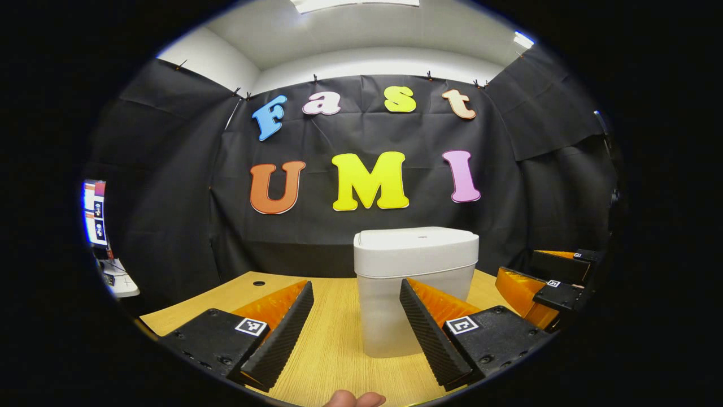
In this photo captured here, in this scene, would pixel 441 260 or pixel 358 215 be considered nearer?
pixel 441 260

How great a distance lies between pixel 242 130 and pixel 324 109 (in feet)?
1.693

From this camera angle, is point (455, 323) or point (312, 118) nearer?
point (455, 323)

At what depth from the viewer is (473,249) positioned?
214mm

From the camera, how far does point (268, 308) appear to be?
8.8cm

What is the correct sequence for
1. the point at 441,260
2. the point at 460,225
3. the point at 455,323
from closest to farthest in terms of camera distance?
the point at 455,323
the point at 441,260
the point at 460,225

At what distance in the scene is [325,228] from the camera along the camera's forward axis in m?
0.784

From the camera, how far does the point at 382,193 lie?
0.797 metres

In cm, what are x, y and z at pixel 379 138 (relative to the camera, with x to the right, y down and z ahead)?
(9.6, -38.0, 82.5)

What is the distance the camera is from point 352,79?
2.798 ft

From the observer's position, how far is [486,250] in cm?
70.8

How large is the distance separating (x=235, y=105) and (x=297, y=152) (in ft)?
2.341

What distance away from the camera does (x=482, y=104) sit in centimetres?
72.7

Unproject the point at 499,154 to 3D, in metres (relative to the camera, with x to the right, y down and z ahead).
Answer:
(0.739, -0.320, 0.713)

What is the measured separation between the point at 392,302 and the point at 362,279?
58 mm

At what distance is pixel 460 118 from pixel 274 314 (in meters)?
1.127

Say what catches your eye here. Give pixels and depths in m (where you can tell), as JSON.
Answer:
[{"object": "monitor", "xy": [95, 211]}, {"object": "white desktop garbage bin", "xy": [387, 309], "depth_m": 0.221}, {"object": "wooden table", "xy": [333, 350]}]

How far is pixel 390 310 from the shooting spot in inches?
8.72
